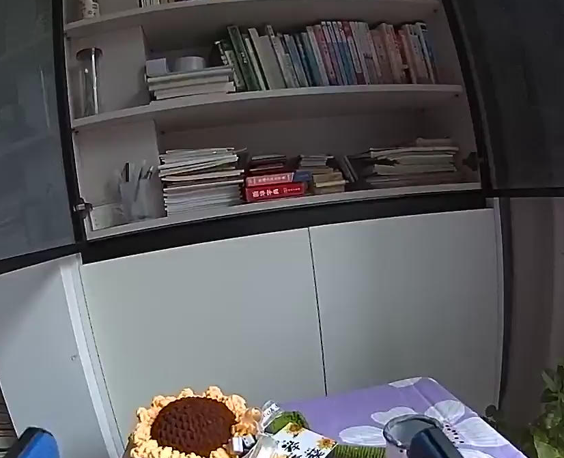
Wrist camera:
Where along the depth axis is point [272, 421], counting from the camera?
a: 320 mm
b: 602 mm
b
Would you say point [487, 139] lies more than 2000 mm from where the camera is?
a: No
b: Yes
a
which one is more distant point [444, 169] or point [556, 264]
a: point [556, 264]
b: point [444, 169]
b
